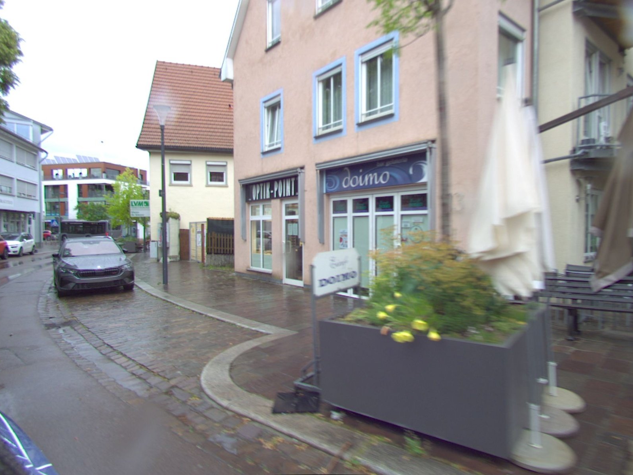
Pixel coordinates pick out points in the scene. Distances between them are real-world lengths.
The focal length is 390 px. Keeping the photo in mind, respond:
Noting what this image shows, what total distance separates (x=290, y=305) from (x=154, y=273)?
12.8 metres

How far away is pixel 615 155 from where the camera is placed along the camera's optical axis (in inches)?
268

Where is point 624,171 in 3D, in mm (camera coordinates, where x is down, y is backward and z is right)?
(-1198, -7222, 5719)

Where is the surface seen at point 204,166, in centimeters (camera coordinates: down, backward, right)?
(-370, -2142, -606)

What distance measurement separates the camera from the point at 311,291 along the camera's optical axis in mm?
9799

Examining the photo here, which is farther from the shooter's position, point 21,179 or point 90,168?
point 90,168

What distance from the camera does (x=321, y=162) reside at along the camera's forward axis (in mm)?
9451

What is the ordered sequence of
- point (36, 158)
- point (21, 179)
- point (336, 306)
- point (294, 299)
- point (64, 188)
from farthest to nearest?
point (64, 188), point (36, 158), point (21, 179), point (294, 299), point (336, 306)

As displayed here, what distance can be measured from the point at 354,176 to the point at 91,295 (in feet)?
23.3

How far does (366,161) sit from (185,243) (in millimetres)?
14102

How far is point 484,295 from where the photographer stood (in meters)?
2.59

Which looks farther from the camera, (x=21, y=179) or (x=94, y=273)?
(x=21, y=179)

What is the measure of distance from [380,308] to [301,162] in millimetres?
4191

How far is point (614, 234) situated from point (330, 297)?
6.60m

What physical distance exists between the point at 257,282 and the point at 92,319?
4.73 m

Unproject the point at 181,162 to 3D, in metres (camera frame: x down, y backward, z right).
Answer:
(-3.89, -21.12, -7.19)

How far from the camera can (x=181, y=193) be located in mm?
21072

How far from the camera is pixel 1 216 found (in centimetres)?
3287

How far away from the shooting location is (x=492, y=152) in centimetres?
638

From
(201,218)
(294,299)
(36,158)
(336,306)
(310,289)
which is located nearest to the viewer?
(336,306)

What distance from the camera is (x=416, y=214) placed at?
876cm

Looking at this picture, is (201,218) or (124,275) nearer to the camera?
(124,275)

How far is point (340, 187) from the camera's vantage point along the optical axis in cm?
885
